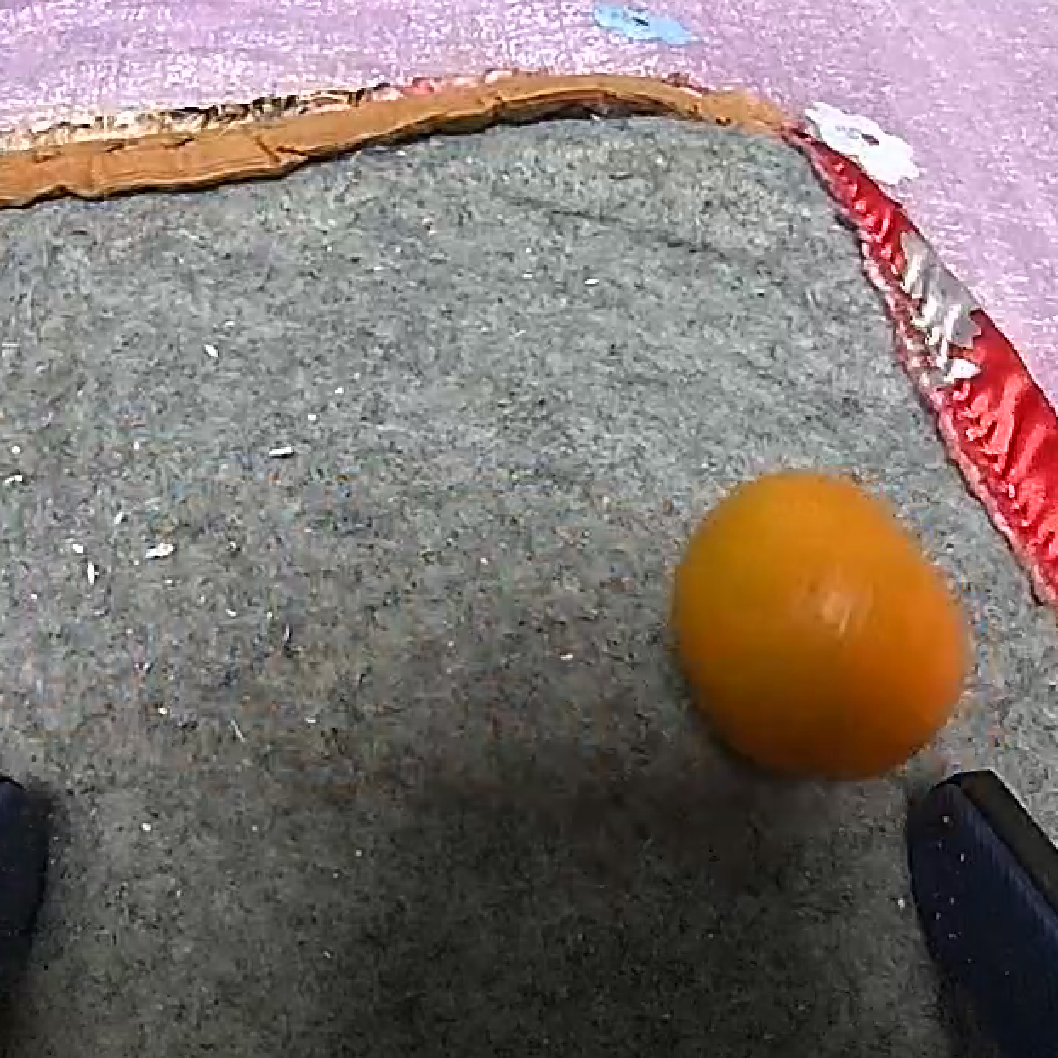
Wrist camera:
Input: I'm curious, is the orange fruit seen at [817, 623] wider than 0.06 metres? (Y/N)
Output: N
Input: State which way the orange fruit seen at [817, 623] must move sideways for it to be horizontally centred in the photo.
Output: left
